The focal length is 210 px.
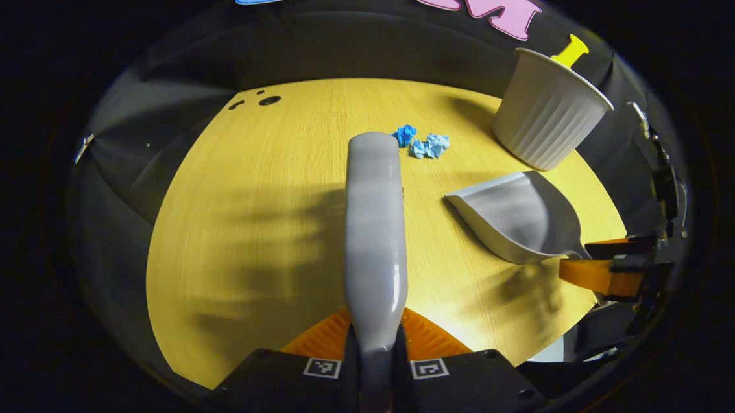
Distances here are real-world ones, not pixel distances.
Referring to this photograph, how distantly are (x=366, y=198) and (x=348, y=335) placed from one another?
0.090m

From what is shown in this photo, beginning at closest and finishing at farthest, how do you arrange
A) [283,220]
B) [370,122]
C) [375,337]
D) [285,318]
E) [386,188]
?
1. [375,337]
2. [386,188]
3. [285,318]
4. [283,220]
5. [370,122]

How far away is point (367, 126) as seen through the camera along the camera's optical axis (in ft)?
1.096

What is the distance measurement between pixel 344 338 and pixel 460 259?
0.546 ft

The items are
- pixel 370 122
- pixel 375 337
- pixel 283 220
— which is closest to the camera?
pixel 375 337

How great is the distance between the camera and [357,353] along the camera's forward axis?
83 mm

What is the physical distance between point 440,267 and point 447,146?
200 millimetres

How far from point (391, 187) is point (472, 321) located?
0.598 feet

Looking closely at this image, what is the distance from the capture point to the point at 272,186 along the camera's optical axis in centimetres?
24.9

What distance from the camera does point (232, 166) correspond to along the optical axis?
0.267 metres

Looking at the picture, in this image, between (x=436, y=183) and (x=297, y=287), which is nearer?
(x=297, y=287)

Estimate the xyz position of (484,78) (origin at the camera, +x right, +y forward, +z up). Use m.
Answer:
(0.354, 0.448, 0.461)

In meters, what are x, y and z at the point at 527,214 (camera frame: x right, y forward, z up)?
(0.243, 0.248, -0.012)

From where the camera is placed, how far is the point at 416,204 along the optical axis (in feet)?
0.816

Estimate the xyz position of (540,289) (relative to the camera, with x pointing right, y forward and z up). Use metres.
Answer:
(0.227, 0.182, -0.123)

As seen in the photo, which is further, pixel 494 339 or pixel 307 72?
pixel 307 72

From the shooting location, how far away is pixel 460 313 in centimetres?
17.2

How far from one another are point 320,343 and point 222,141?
400 millimetres

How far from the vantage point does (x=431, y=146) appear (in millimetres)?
290

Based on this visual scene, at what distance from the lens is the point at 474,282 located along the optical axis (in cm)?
19.3

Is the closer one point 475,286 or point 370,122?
point 475,286

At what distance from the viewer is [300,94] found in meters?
0.407

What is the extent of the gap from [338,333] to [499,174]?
347 mm
